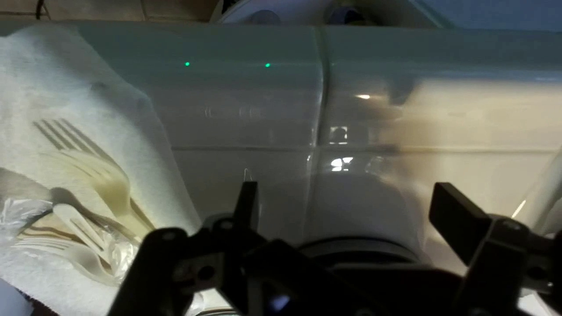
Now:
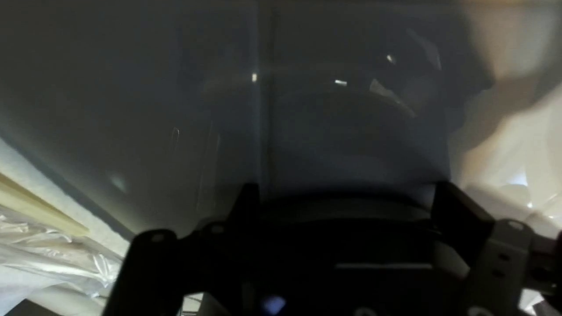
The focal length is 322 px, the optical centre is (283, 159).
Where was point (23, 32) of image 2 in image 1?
[209, 164]
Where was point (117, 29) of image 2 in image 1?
[251, 162]
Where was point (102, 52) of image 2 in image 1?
[240, 171]
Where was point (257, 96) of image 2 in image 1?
[308, 189]
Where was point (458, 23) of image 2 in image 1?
[402, 159]
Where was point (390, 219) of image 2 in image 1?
[382, 258]
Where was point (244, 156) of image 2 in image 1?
[296, 220]
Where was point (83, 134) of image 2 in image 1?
[213, 208]
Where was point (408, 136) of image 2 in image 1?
[388, 208]
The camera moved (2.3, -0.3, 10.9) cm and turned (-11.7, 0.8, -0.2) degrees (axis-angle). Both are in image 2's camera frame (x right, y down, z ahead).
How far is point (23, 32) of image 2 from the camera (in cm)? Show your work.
In image 1: (209, 164)
Lens distortion: small
Corrected for the turn = (209, 164) rotated by (11.7, -0.8, 0.2) degrees = (203, 97)
Parallax in x = 203 − 23 = 180 px
Pixels from centre = 203 − 283 = -80 px
Depth = (focal length × move right − pixels from centre × move ahead) ÷ parallax = (322 × 2.3 − (-80) × 10.9) ÷ 180 = (740.6 − (-872)) ÷ 180 = 1612.6 ÷ 180 = 9.0 cm
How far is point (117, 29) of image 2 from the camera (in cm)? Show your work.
In image 1: (251, 162)
Lens distortion: small
Corrected for the turn = (251, 162) rotated by (11.7, -0.8, 0.2) degrees = (246, 95)
Parallax in x = 246 − 117 = 129 px
Pixels from centre = 246 − 283 = -37 px
Depth = (focal length × move right − pixels from centre × move ahead) ÷ parallax = (322 × 2.3 − (-37) × 10.9) ÷ 129 = (740.6 − (-403.3)) ÷ 129 = 1143.9 ÷ 129 = 8.9 cm
